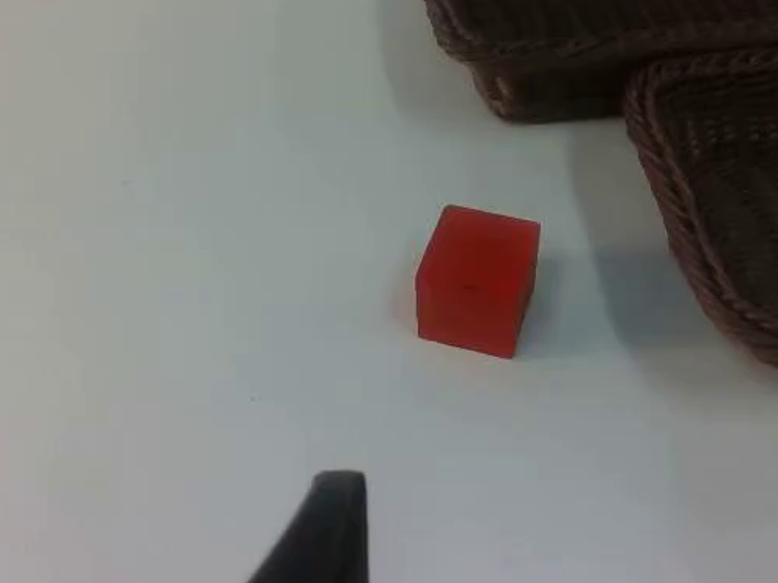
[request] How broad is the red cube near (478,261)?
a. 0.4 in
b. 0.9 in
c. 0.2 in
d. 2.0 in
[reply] d
